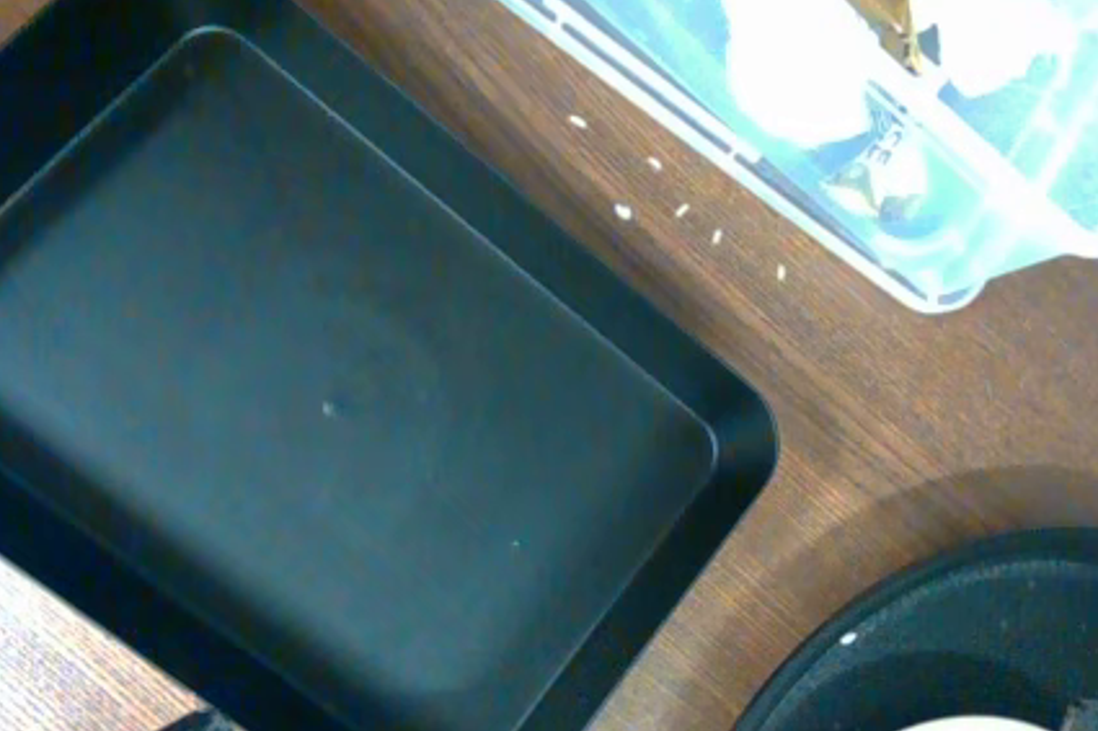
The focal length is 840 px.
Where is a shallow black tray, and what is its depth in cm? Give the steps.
Position in the image: (236, 360)
Endpoints: (93, 617), (448, 137)
Apparent size = sqrt((448 - 93)^2 + (617 - 137)^2) = 597 px
Real size ≈ 20.2 cm
Distance = focal length * real size / apparent size = 840 * 20.2 / 597 = 28.4 cm
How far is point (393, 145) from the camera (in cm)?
31.4
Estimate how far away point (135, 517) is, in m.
0.285
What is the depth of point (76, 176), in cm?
28.9
